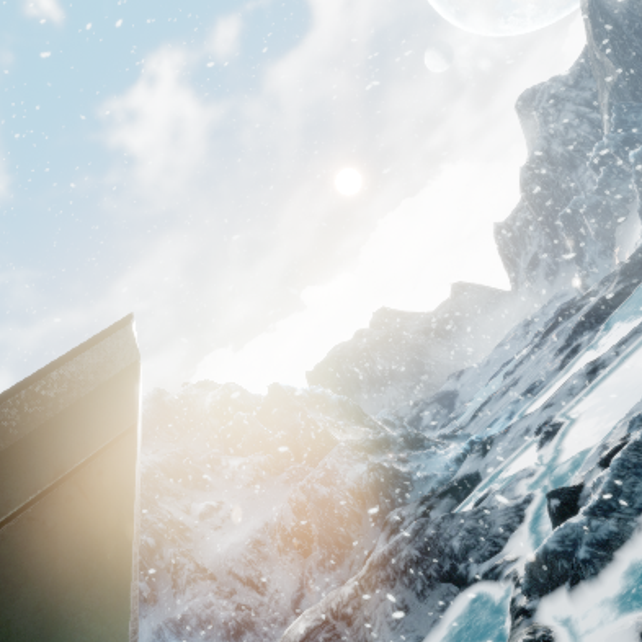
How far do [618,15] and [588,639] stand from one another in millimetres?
65817

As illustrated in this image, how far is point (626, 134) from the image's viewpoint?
172ft

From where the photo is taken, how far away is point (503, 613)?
32.2 feet

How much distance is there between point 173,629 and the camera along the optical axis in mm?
24399

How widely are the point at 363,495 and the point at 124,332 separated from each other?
1116 inches

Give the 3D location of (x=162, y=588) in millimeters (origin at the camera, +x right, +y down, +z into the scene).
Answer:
(-9795, 16394, 32286)

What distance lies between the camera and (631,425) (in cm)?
1084

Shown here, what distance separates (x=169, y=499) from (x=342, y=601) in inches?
1138

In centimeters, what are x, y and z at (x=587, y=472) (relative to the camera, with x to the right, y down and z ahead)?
(524, 299, 1061)

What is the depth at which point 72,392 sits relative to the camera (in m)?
1.04

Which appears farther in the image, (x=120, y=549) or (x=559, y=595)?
(x=559, y=595)

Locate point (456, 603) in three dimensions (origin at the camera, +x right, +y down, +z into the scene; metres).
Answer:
(2.90, 6.08, 11.57)

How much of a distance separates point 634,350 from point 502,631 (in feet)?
41.3

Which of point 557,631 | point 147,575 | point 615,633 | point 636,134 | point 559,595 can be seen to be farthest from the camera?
point 636,134

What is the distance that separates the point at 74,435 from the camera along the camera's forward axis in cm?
104

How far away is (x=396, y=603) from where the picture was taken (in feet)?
42.2

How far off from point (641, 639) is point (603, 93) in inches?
2635

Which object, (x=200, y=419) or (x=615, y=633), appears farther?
(x=200, y=419)

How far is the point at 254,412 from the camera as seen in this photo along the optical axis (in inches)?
1926

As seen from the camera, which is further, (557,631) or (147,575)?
(147,575)

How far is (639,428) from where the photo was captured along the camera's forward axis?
34.4 feet

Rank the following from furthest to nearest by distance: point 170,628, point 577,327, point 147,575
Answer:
point 147,575, point 577,327, point 170,628

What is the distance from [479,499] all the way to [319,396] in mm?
33867
